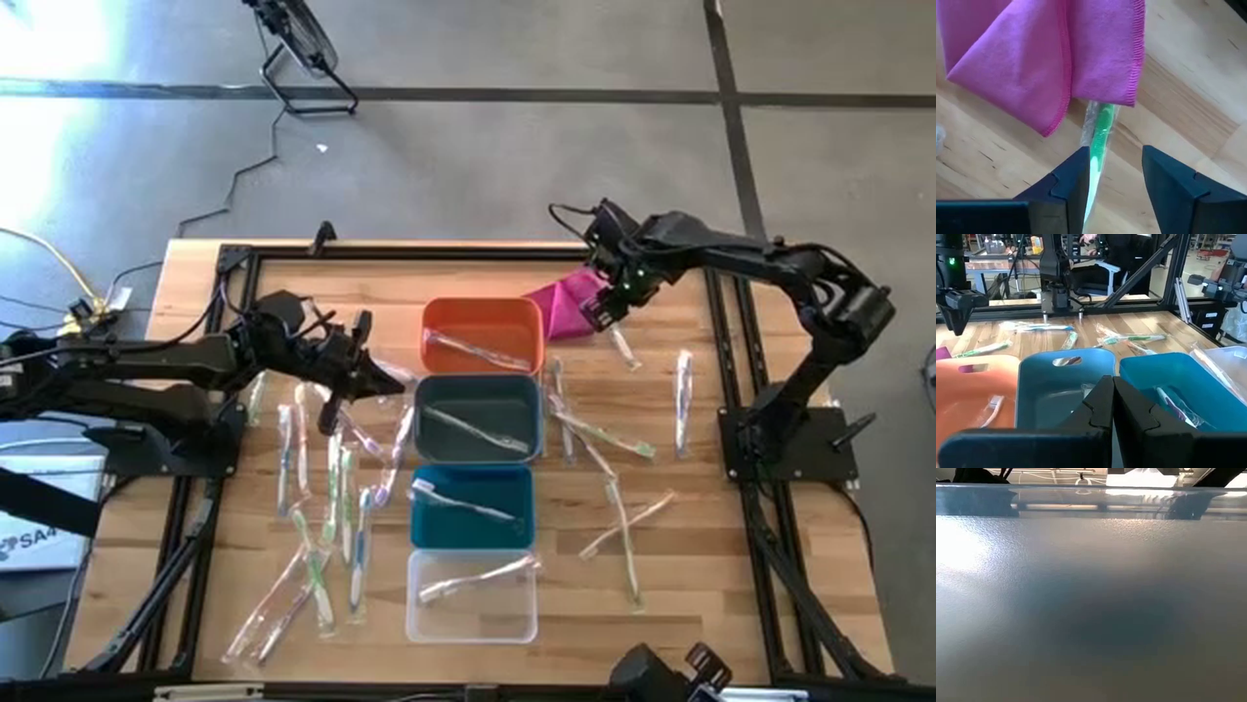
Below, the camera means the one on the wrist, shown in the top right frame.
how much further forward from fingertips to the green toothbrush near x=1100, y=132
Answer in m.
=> around 0.05 metres
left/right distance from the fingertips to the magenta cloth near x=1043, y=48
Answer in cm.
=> left by 5 centimetres
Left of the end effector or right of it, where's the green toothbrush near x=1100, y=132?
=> left
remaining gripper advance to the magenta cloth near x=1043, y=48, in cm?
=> around 5 centimetres
